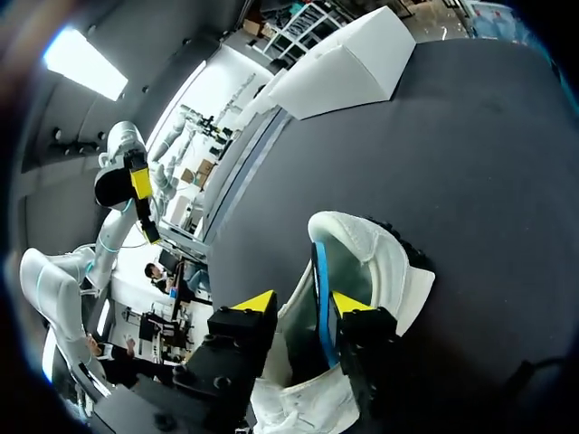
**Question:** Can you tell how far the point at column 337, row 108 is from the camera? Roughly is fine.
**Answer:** 407 mm

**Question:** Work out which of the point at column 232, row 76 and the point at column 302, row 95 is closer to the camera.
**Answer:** the point at column 302, row 95

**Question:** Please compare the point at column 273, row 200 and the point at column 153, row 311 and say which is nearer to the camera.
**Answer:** the point at column 273, row 200

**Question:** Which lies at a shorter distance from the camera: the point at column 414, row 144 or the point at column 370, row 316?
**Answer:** the point at column 370, row 316

